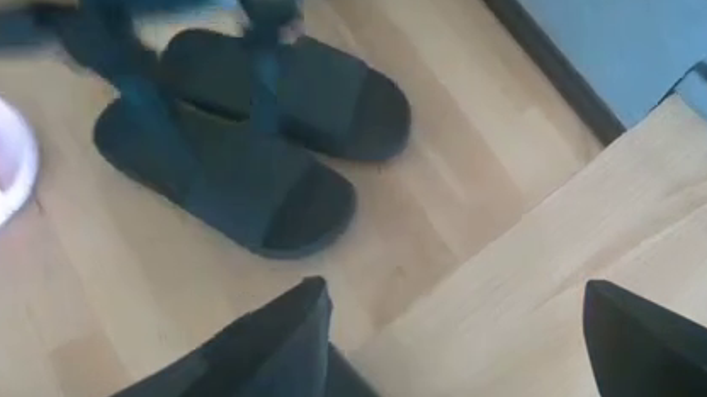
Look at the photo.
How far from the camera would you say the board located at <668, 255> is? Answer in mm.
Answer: 342 mm.
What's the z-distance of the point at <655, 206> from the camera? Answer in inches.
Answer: 14 in.
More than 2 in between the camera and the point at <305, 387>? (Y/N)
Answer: Y.
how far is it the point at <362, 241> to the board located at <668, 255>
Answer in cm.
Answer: 25 cm.
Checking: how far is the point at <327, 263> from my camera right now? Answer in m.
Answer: 0.49 m.
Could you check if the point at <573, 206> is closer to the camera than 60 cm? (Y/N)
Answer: Y.
